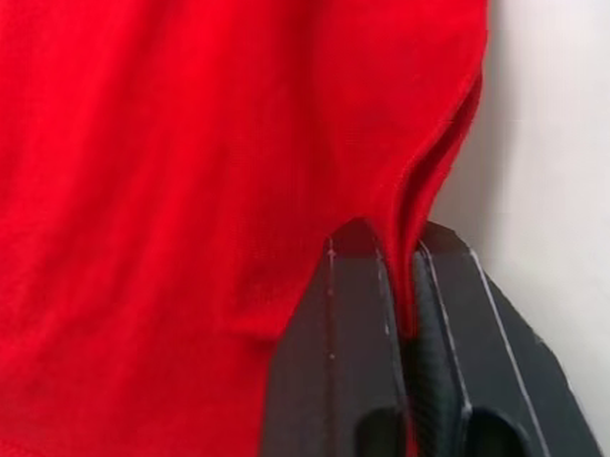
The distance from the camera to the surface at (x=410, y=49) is 97 mm.
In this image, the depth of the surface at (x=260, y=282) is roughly 102 mm.
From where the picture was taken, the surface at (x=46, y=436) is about 127 mm away.
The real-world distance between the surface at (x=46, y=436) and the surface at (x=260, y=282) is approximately 65 mm.
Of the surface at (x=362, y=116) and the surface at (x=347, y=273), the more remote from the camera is the surface at (x=362, y=116).
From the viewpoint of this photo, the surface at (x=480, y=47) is 93 mm away.
